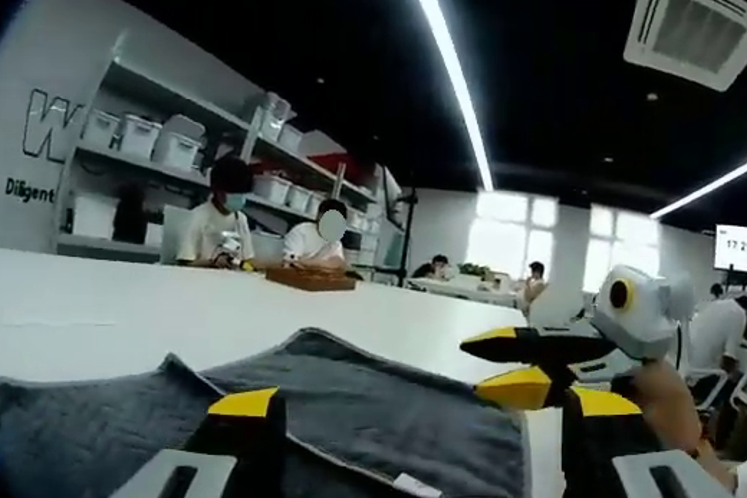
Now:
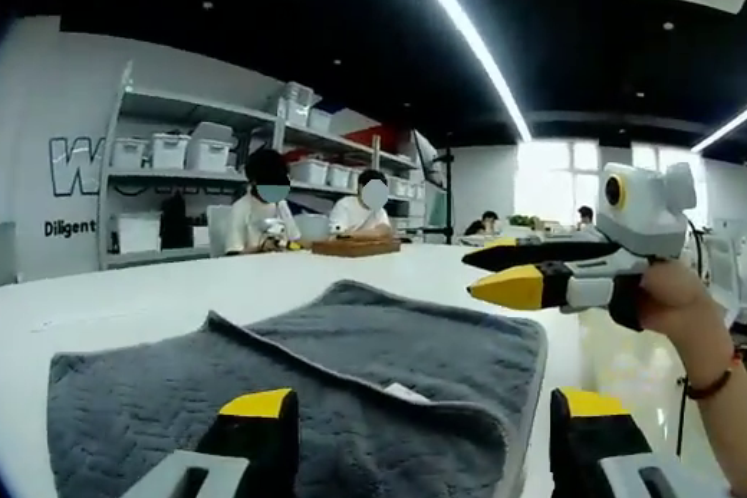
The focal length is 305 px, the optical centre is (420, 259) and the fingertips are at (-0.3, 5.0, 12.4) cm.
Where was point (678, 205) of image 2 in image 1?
[677, 313]
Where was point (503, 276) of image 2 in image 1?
[510, 379]
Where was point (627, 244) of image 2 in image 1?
[624, 346]
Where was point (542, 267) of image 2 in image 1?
[545, 369]
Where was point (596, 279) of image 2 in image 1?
[597, 383]
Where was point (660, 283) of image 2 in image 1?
[648, 381]
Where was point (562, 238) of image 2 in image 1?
[560, 332]
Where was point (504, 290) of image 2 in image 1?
[509, 392]
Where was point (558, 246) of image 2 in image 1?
[556, 340]
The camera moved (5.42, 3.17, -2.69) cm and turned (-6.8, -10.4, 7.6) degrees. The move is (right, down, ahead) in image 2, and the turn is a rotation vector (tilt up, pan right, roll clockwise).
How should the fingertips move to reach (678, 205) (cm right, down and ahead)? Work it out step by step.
Same point in image 1: (677, 313)
Lens distortion: too large to triangulate
Depth ≈ 15.9 cm
Right of the camera ≈ 18.8 cm
Down from the camera ≈ -3.9 cm
Offset = (right, down, depth) - fingertips = (18.8, -3.9, 15.9) - (-0.3, 5.0, 12.4) = (19.1, -8.9, 3.5) cm
Between the fingers? no
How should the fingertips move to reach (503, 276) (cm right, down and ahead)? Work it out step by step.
Same point in image 1: (510, 379)
Lens distortion: too large to triangulate
Depth ≈ 19.5 cm
Right of the camera ≈ 5.5 cm
Down from the camera ≈ 1.1 cm
Offset = (right, down, depth) - fingertips = (5.5, 1.1, 19.5) - (-0.3, 5.0, 12.4) = (5.8, -3.9, 7.1) cm
Between the fingers? no
